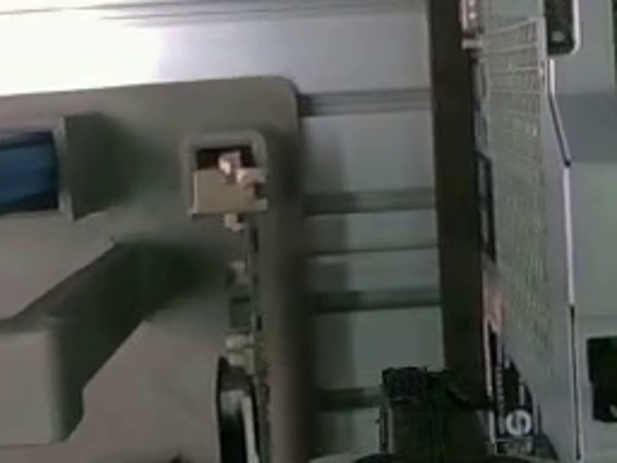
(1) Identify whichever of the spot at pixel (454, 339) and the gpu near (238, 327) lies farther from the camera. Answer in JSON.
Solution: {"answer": "spot at pixel (454, 339)"}
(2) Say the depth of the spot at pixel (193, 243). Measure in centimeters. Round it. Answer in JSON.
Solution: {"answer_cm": 38}
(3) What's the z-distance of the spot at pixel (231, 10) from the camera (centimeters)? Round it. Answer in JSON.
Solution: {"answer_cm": 37}
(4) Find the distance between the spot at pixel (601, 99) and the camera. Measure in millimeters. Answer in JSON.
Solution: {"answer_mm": 216}
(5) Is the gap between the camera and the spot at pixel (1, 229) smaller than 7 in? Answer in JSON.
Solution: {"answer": false}
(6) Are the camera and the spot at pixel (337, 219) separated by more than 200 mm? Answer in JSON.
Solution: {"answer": true}
